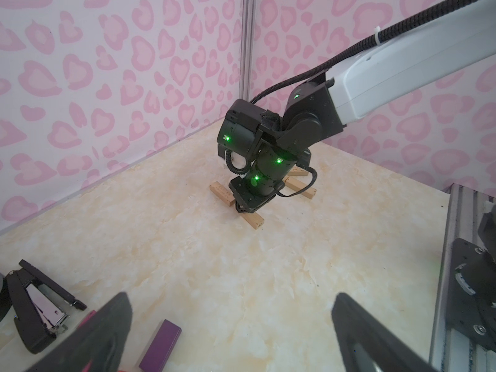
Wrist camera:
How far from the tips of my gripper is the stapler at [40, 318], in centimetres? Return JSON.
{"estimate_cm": 38.0}
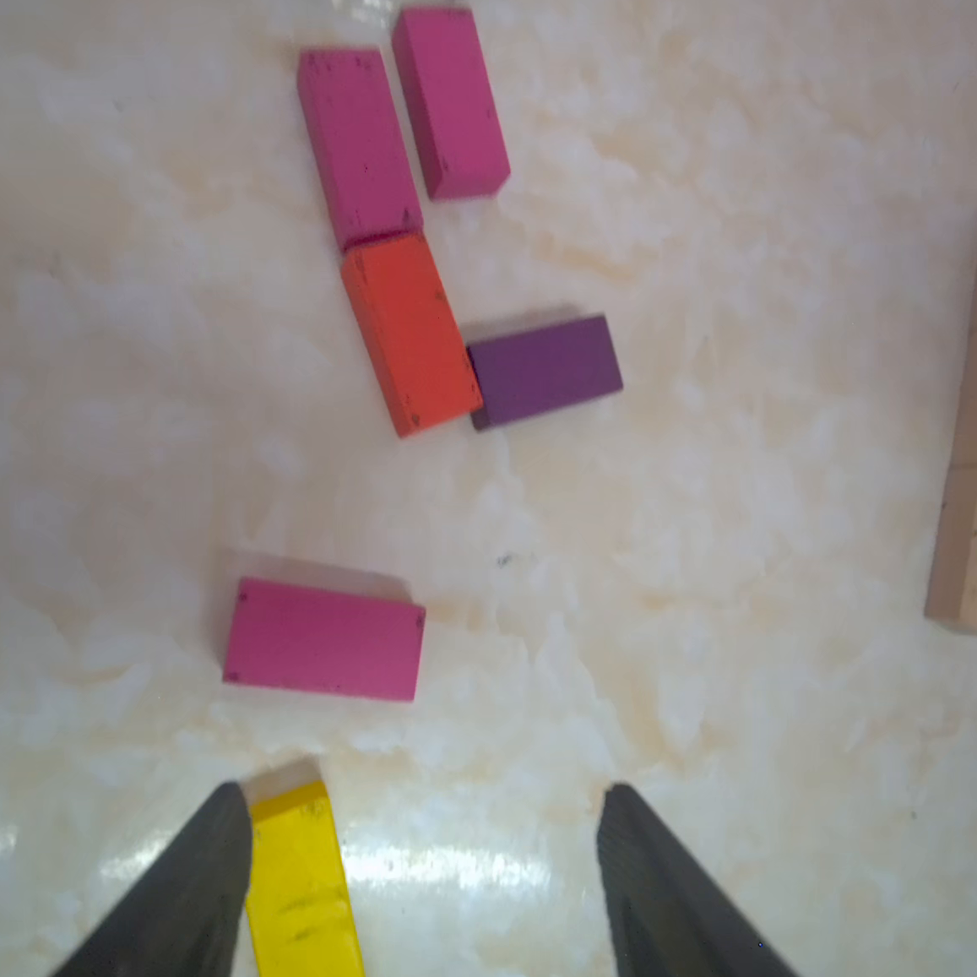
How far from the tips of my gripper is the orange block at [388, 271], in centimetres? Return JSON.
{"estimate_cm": 15.5}
